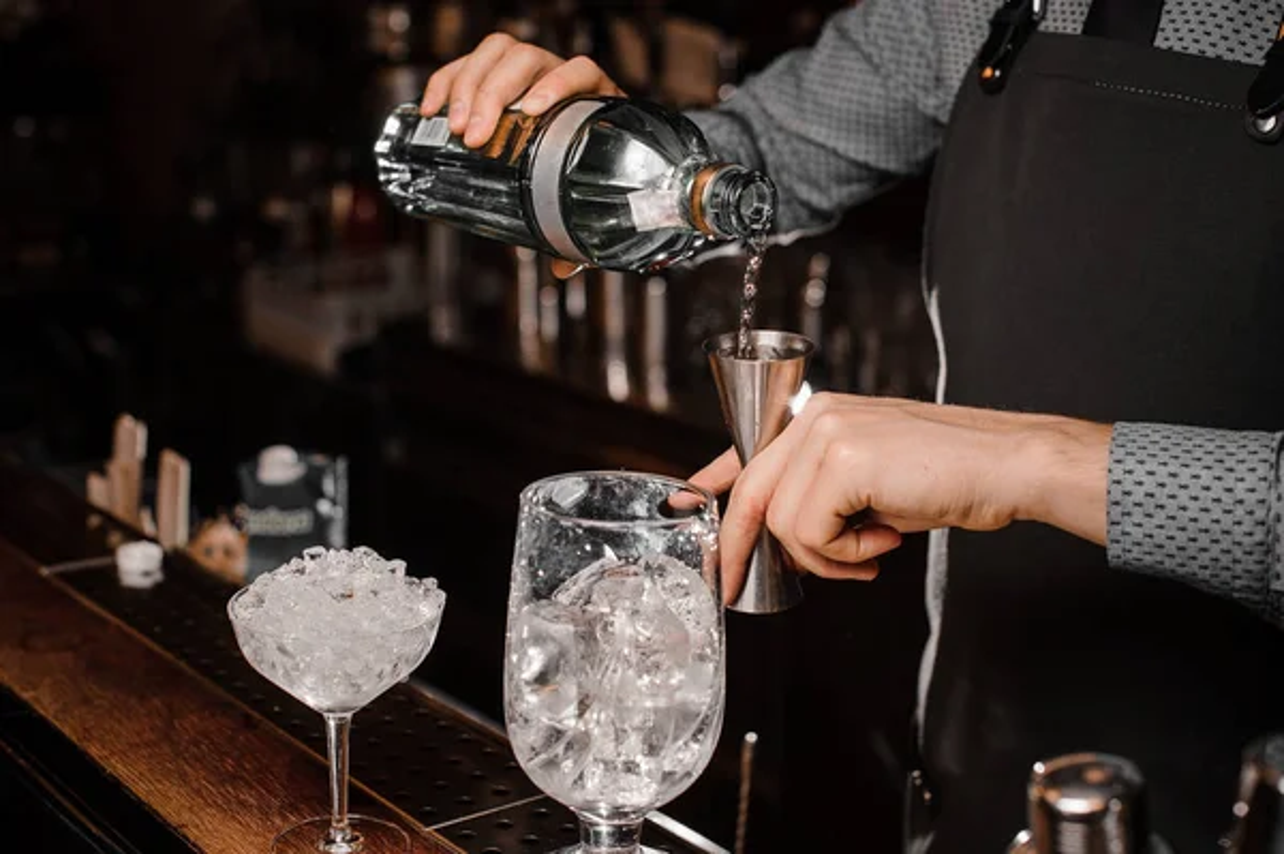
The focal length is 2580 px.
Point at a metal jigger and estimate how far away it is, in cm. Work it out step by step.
Position in the image: (752, 433)
Edge pixels: (756, 330), (767, 613)
Span in pixels = sqrt((767 - 756)^2 + (613 - 330)^2) = 283 px
Actual span ≈ 14.0 cm
Depth = focal length * actual span / span in pixels = 2580 * 14.0 / 283 = 127.6 cm
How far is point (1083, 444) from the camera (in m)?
1.26
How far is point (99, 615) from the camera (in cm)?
167.0
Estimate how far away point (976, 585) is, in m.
1.64
